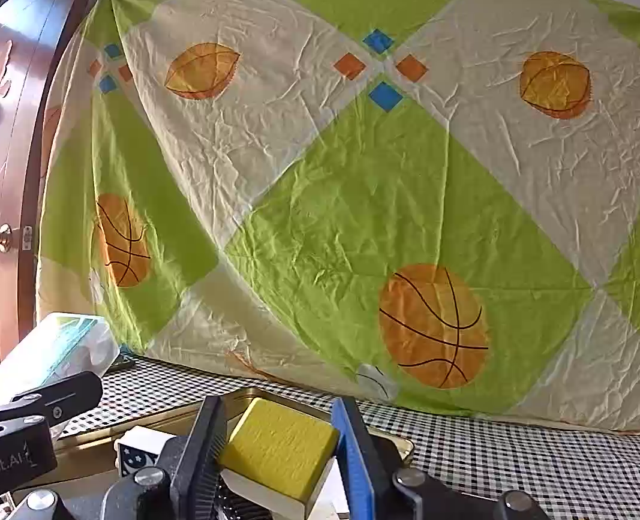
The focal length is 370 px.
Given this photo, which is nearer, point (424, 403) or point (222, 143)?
point (424, 403)

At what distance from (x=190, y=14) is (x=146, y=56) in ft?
0.381

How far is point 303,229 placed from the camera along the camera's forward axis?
49.4 cm

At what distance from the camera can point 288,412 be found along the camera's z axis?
0.096 m

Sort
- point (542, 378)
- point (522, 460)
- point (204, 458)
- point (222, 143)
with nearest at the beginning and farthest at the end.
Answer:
point (204, 458) → point (522, 460) → point (542, 378) → point (222, 143)

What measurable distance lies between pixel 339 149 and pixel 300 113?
8.0 centimetres

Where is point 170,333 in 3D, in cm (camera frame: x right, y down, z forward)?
(-24.0, 11.5, 54.9)

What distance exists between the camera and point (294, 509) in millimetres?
80

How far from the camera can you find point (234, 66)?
0.525 metres

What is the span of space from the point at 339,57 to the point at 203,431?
0.538 meters

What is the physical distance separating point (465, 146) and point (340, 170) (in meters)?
0.172

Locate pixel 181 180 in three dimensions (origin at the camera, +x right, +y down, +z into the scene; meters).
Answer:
(-0.216, -0.131, 0.549)

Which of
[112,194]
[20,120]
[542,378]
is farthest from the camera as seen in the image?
[20,120]

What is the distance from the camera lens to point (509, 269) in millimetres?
432

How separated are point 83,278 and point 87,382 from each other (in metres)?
0.578

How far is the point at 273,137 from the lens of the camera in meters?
0.506

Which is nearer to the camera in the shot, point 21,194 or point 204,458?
point 204,458

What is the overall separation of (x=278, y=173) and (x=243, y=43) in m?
0.248

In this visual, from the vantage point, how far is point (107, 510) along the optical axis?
0.164 ft

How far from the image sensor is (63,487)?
0.187 metres

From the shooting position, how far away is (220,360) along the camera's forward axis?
545 mm

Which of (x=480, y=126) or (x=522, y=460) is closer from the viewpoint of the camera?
(x=522, y=460)

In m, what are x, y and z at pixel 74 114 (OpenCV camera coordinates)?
(-0.482, -0.320, 0.589)
